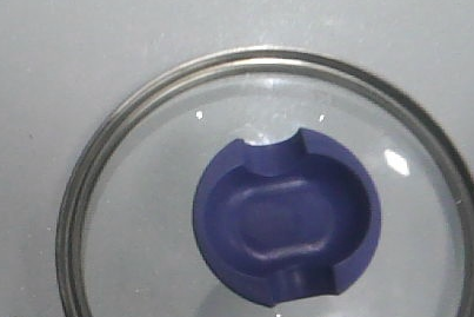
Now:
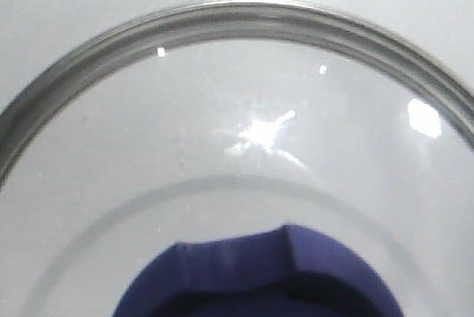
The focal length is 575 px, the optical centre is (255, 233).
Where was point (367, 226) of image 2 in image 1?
[380, 124]
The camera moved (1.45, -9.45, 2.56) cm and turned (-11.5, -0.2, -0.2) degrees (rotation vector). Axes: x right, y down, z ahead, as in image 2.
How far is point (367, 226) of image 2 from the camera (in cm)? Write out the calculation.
Same point in image 1: (380, 124)
Lens distortion: small
With the camera's turn undone = (380, 124) rotated by (11.5, 0.2, 0.2) degrees = (390, -2)
Disparity in y = -2 − 226 = -228 px
Pixels from centre = -2 − 233 = -235 px
Depth = (focal length × move down − pixels from centre × move ahead) / disparity = (575 × (-9.45) − (-235) × 2.56) / (-228) = (-5433.75 − (-601.6)) / (-228) = -4832.15 / (-228) = 21.2 cm
